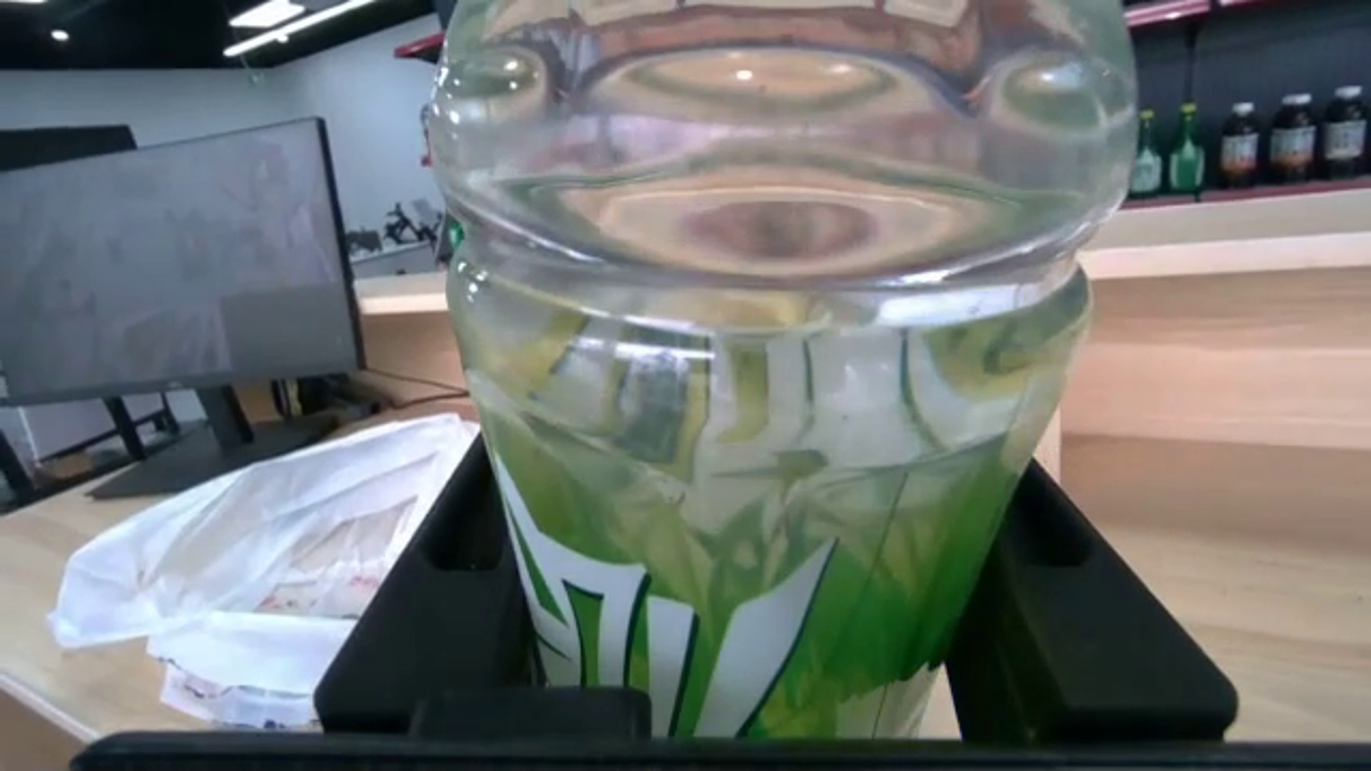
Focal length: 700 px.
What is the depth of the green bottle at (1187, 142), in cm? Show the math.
True size: about 20.7 cm
Endpoints: (1187, 103), (1187, 191)
Size in pixels = 191 - 103 = 88 px
Distance = focal length * true size / size in pixels = 700 * 20.7 / 88 = 164.7 cm
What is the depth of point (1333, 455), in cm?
50.4
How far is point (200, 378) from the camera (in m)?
0.852
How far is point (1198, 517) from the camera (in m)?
0.475
